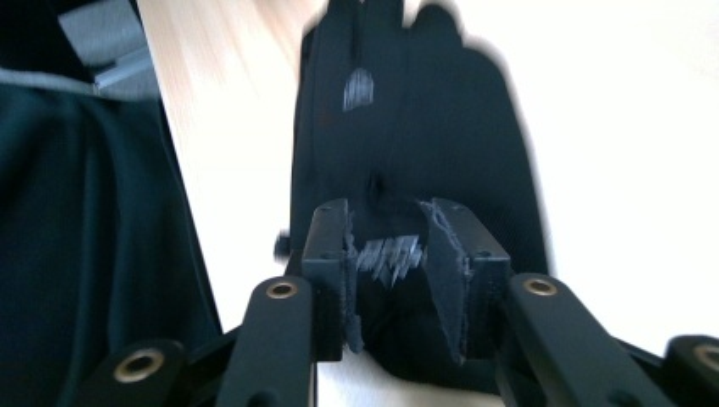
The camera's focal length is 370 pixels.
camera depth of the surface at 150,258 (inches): 7.5
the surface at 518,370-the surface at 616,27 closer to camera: surface at 518,370
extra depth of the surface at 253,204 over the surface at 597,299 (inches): 1.8
